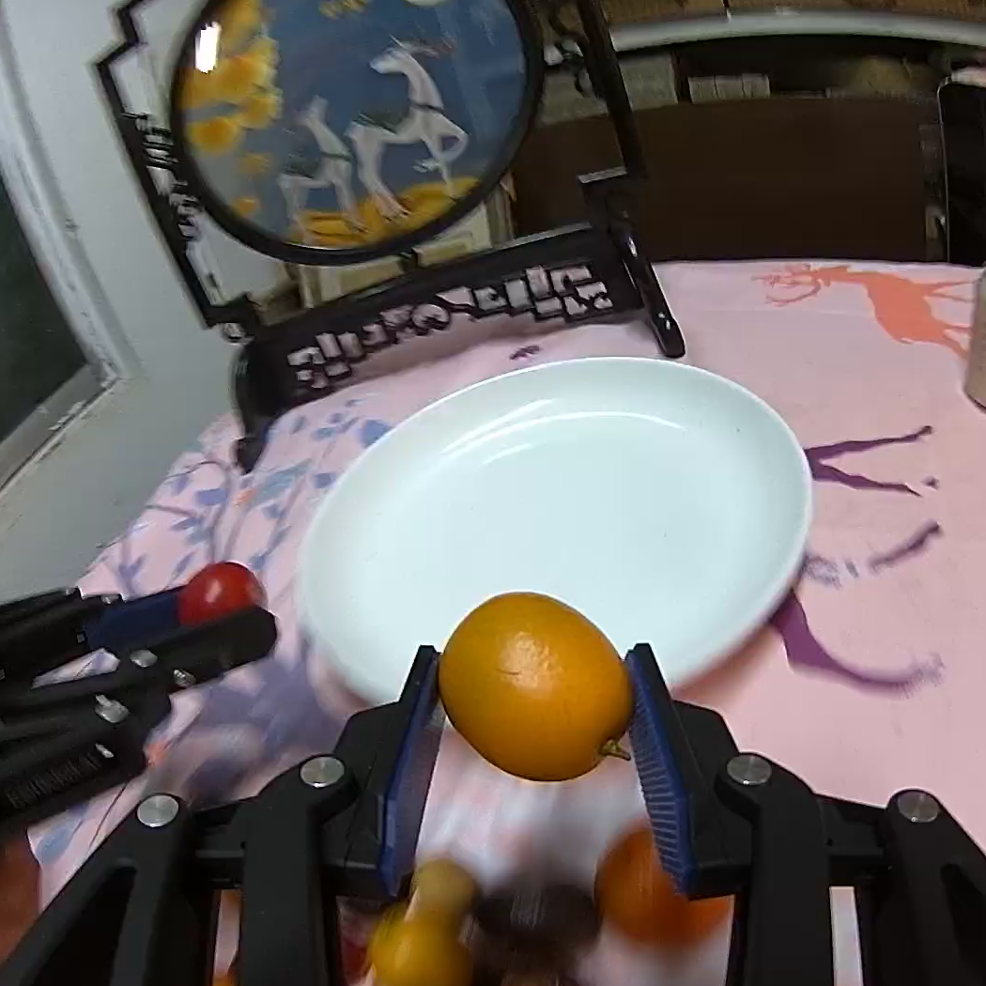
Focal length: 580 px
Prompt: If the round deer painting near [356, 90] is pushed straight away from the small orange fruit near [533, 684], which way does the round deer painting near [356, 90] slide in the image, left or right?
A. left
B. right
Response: A.

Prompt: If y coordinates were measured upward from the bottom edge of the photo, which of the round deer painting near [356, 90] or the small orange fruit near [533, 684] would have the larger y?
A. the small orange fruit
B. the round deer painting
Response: B.

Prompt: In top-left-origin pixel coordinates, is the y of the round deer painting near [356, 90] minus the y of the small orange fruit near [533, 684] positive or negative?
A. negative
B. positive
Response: A.

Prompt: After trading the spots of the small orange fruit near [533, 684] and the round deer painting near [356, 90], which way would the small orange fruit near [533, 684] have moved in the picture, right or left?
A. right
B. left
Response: B.

